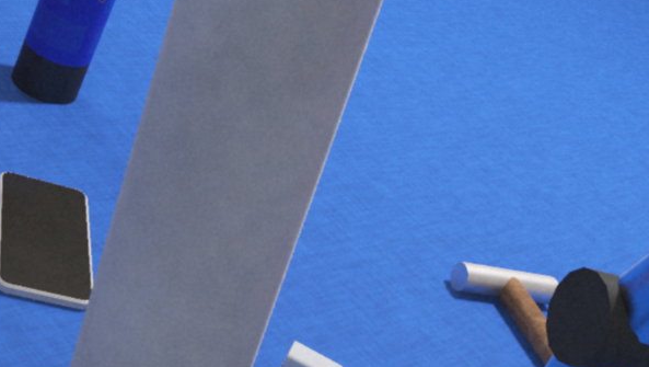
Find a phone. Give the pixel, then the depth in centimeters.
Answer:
[42, 241], 90.3 centimeters

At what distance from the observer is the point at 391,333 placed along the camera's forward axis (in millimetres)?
1020

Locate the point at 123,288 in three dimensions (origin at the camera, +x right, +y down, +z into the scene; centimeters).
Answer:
(-5.8, 3.1, 36.0)

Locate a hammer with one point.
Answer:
[530,322]

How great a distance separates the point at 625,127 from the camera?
1.75m

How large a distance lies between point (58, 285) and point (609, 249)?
0.70m

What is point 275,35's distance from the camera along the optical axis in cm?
32.1

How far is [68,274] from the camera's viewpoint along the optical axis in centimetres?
88.4

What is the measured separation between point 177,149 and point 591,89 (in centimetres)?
155.9

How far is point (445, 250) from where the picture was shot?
118.8 cm

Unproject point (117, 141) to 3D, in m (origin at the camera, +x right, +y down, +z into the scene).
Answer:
(-0.181, -0.036, 1.088)

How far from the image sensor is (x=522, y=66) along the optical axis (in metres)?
1.77

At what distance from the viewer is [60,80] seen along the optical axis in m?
1.08

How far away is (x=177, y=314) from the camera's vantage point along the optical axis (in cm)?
35.6
